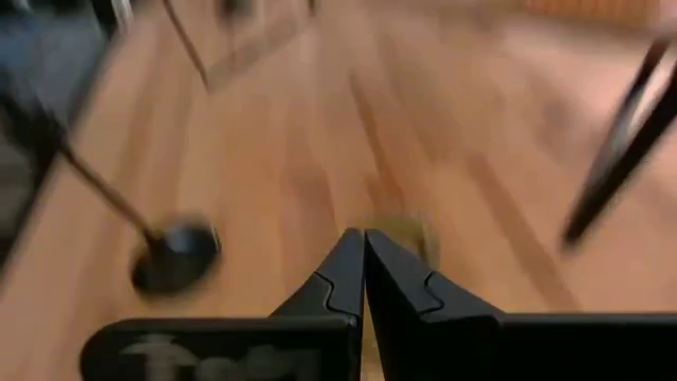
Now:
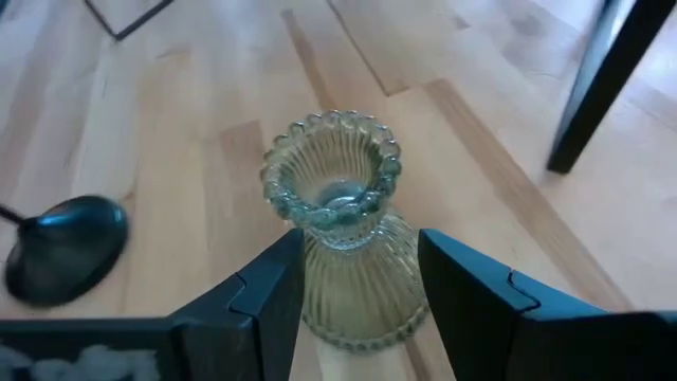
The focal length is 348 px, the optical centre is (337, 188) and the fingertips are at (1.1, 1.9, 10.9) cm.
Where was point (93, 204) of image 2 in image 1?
[197, 230]
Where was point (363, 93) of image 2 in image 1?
[413, 159]
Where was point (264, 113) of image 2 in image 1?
[329, 162]
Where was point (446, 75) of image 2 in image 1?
[484, 151]
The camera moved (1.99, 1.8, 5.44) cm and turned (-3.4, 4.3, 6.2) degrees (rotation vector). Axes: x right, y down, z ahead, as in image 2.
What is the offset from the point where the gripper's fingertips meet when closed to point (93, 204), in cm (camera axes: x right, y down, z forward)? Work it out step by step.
Match in image 1: (197, 230)
Lens distortion: small
Without the rotation = (197, 230) rotated by (3.4, -4.3, -6.2) degrees = (171, 227)
Disparity in x = 171 - 93 = 78 px
Pixels from centre = 171 - 337 = -166 px
Depth = (focal length · move right - pixels from centre · move ahead) / disparity = (348 · 1.99 - (-166) · 5.44) / 78 = (692.52 - (-903.04)) / 78 = 1595.56 / 78 = 20.5 cm
Right of the camera = (x - centre x) · depth / focal length = (93 - 337) · 20.5 / 348 = -14.4 cm
Down from the camera = (y - centre y) · depth / focal length = (204 - 188) · 20.5 / 348 = 0.9 cm
Offset = (right, down, depth) - fingertips = (-14.4, 0.9, 20.5) - (1.1, 1.9, 10.9) = (-15.5, -1.0, 9.6) cm
Between the fingers? no
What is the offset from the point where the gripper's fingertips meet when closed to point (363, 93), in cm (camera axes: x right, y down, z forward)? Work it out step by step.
Match in image 1: (413, 159)
Lens distortion: small
Without the rotation = (413, 159) rotated by (3.4, -4.3, -6.2) degrees = (382, 132)
Disparity in y = 132 - 93 = 39 px
Pixels from centre = 132 - 188 = -56 px
Depth = (focal length · move down - pixels from centre · move ahead) / disparity = (348 · 1.8 - (-56) · 5.44) / 39 = (626.4 - (-304.64)) / 39 = 931.04 / 39 = 23.9 cm
Right of the camera = (x - centre x) · depth / focal length = (363 - 337) · 23.9 / 348 = 1.8 cm
Down from the camera = (y - centre y) · depth / focal length = (93 - 188) · 23.9 / 348 = -6.5 cm
Offset = (right, down, depth) - fingertips = (1.8, -6.5, 23.9) - (1.1, 1.9, 10.9) = (0.7, -8.4, 13.0) cm
Between the fingers? no
